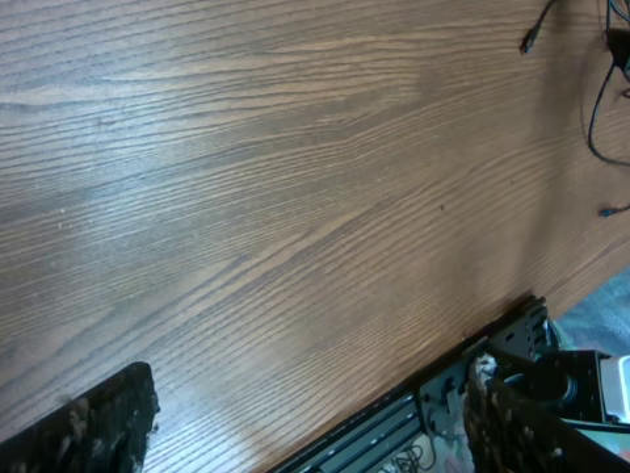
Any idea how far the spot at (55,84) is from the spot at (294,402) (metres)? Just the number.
0.333
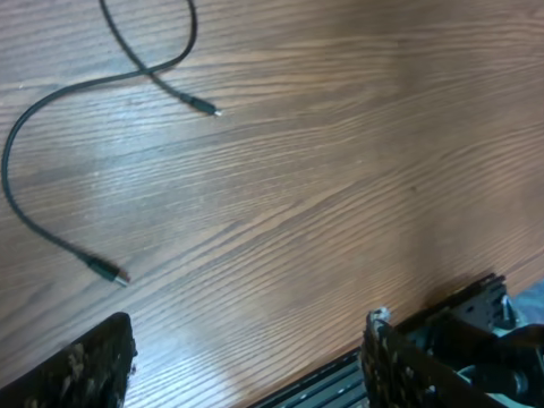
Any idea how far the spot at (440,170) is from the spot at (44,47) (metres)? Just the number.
0.472
